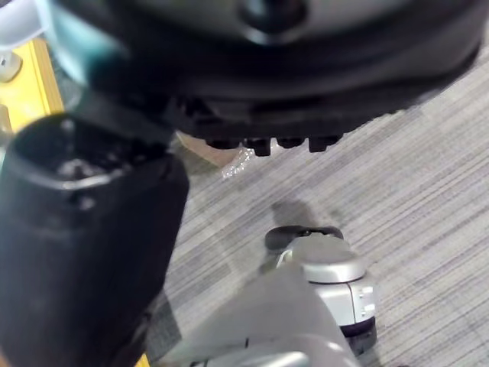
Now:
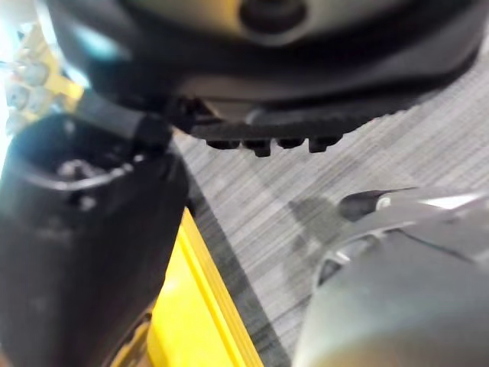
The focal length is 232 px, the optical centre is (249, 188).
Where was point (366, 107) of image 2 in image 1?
on the gripper
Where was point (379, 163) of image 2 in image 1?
[306, 199]
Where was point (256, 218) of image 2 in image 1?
[191, 241]
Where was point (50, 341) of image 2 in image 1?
on the gripper
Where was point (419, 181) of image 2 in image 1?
[338, 220]
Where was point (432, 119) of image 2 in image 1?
[353, 165]
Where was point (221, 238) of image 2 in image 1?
hidden
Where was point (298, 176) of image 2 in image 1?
[235, 203]
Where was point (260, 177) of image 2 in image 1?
[200, 200]
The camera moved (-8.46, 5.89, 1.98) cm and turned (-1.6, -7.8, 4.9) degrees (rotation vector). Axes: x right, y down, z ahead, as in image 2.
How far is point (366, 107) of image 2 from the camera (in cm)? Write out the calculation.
Match in image 1: it moves with the camera, so can't triangulate
Estimated depth ~ 5.8 cm
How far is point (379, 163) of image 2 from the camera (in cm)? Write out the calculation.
Match in image 1: (306, 199)
Lens distortion: small
With the camera's turn undone = (306, 199) rotated by (1.6, 7.8, -4.9) degrees = (341, 186)
Parallax in x = 341 - 379 = -38 px
Pixels from centre = 341 - 249 = 92 px
Depth = (focal length * move right - pixels from centre * move ahead) / parallax = (232 * (-8.46) - 92 * 1.98) / (-38) = (-1962.72 - 182.16) / (-38) = -2144.88 / (-38) = 56.4 cm
